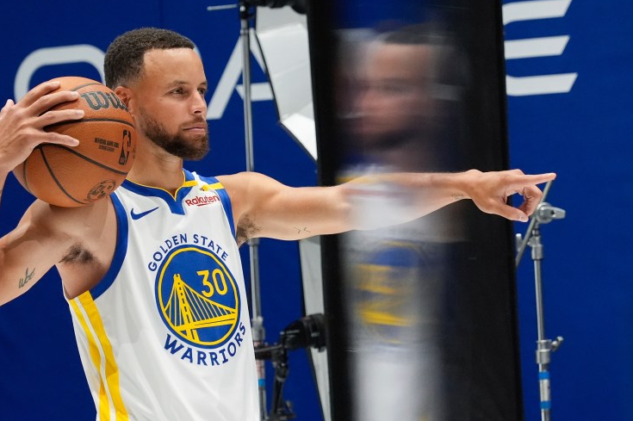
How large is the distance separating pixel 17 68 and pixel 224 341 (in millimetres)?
6399

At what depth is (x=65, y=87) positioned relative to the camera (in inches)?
175

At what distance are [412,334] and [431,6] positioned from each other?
1046 mm

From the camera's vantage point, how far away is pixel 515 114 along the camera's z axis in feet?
30.3

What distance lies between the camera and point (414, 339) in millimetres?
6108

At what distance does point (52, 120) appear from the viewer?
13.8 ft

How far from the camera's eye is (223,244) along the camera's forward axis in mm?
5210

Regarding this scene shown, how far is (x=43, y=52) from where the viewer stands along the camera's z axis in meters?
11.0

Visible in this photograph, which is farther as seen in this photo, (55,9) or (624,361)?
(55,9)

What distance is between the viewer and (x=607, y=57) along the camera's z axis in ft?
29.0

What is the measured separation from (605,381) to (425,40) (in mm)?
3428

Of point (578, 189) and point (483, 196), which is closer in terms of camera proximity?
point (483, 196)

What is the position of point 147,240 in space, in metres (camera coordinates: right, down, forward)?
(-0.44, 0.08, 4.98)

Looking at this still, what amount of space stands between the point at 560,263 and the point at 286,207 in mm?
3672

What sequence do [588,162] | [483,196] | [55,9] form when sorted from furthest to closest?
1. [55,9]
2. [588,162]
3. [483,196]

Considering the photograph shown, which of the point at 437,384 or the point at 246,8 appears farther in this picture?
the point at 246,8

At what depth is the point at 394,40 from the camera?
19.4 ft

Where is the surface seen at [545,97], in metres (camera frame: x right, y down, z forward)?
(1.10, -0.54, 9.11)

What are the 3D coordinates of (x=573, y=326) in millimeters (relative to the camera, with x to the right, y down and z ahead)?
(1217, 551, 9031)

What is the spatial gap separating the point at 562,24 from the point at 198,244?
428cm

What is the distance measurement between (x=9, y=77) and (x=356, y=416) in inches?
223

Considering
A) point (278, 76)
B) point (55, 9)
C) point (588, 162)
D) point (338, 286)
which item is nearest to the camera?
point (338, 286)

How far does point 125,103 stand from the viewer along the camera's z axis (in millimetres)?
5372
